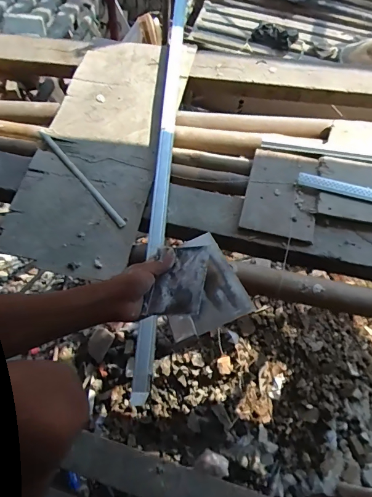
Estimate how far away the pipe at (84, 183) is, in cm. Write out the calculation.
Endpoints: (40, 131), (124, 227)
True size ≈ 32.2 cm
Size in the image = sqrt((124 - 40)^2 + (227 - 131)^2) = 128 px
Focal length ≈ 370 px
Distance from the camera = focal length * true size / size in the image = 370 * 32.2 / 128 = 93.1 cm
